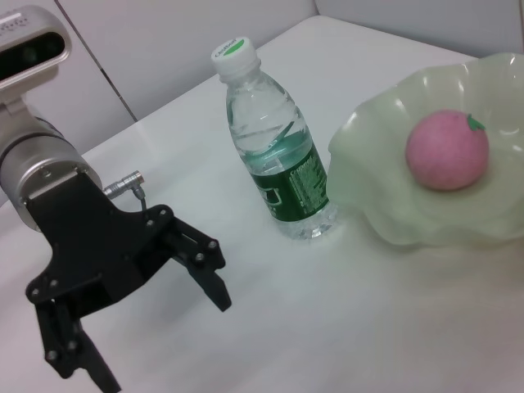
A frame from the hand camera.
1. Which direction, right or left, would a robot push the peach at column 448, row 151 to get it to the bottle at column 279, row 164?
left
2. Is the bottle at column 279, row 164 narrow enough to fit in the gripper, which opens to 0.1 m?
yep
